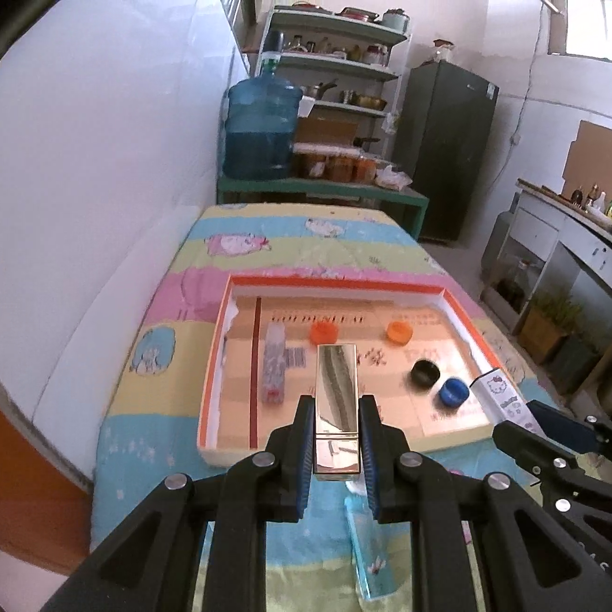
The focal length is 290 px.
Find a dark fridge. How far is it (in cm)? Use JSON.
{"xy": [445, 150], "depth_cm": 172.2}
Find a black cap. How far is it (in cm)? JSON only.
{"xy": [425, 371], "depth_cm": 28.7}
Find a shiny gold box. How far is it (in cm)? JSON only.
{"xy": [336, 390], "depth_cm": 11.8}
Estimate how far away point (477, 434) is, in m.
0.23
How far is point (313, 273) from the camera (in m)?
0.43
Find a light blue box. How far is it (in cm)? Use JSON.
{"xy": [371, 546], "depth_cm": 15.5}
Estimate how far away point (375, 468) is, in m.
0.08
